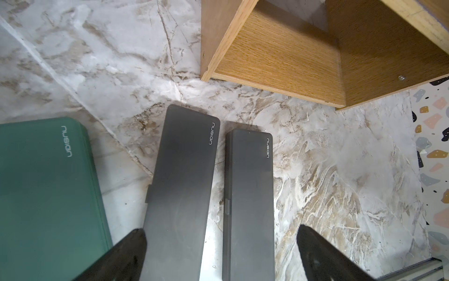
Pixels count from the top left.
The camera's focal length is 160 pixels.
> Work out whether, in its camera frame, the gripper shifts up or down to point straight at the green case @ column 55, row 235. Answer in a sentence.
Move down in the image.
> The gripper tips — how far from the black case @ column 248, row 221? Tell me briefly.
Around 124 mm to the black case @ column 248, row 221.
> Does the green case @ column 55, row 235 appear on the left or right relative to the tool tip? Answer in a sentence.
That's left.
